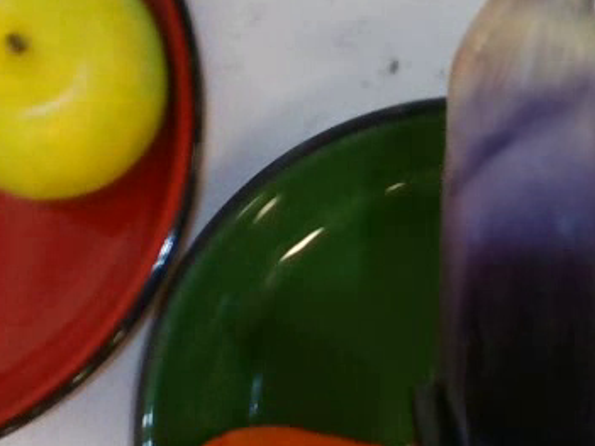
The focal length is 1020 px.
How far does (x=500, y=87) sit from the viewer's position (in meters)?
0.154

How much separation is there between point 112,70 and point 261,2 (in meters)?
0.082

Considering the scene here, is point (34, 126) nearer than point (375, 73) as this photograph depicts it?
Yes

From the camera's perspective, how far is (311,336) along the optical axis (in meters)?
0.360

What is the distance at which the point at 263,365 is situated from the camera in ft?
1.184

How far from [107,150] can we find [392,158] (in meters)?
0.094

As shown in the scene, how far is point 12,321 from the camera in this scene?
0.378 m

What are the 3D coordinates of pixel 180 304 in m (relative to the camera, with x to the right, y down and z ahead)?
(-0.039, 0.027, 0.341)

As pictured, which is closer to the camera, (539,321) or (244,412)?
(539,321)

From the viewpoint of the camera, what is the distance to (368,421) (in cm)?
35.4

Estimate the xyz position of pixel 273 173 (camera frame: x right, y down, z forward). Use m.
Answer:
(-0.008, -0.016, 0.339)

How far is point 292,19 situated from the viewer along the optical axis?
380mm

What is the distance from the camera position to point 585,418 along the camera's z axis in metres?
0.150

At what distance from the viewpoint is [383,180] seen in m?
0.354

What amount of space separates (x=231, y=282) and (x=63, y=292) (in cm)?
6.8

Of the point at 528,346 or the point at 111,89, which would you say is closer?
the point at 528,346

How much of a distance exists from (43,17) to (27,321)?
0.117 metres

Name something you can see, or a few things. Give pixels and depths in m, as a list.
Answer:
- purple eggplant (531, 223): 0.151 m
- yellow apple (29, 65): 0.318 m
